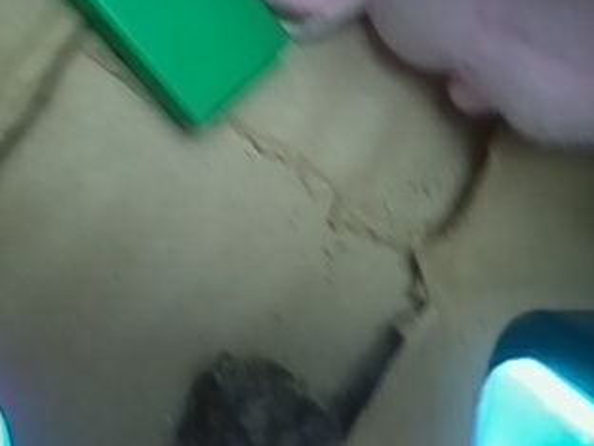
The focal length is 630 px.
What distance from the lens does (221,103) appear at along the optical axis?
0.137 metres

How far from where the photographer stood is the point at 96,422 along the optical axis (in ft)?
0.459

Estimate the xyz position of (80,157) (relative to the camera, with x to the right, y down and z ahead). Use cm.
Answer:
(-4.9, -1.4, 13.8)

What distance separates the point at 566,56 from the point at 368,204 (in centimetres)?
5.6

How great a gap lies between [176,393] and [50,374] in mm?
29

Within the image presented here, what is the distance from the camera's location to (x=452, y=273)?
0.161 metres

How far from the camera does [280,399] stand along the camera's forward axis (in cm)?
13.2

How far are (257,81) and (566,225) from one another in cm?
8.5

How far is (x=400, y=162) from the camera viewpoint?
0.161 metres

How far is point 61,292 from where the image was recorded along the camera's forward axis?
5.39 inches

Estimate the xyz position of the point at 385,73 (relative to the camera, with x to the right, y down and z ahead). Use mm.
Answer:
(22, -37, 158)

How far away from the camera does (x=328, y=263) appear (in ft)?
0.523

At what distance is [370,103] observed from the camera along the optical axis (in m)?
0.158

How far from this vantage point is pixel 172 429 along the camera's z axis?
146 millimetres

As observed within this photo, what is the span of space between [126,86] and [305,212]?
0.053 m

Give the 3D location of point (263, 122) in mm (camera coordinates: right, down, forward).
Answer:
(-8, -24, 151)

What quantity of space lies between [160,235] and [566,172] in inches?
4.01

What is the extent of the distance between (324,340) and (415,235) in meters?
0.034
